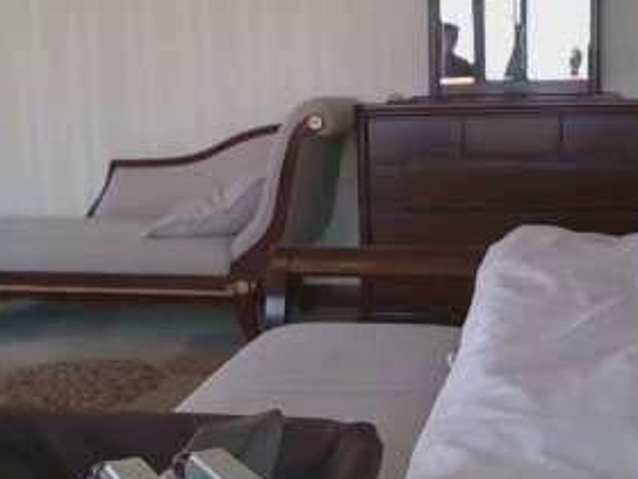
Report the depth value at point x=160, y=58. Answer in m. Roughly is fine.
3.68m.

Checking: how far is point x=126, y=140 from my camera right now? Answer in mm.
The depth is 3760mm.

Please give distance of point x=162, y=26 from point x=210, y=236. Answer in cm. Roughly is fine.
My estimate is 104cm.

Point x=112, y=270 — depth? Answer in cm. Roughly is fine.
The camera is 312cm from point x=112, y=270.

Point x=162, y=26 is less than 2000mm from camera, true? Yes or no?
no

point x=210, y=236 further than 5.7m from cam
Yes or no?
no

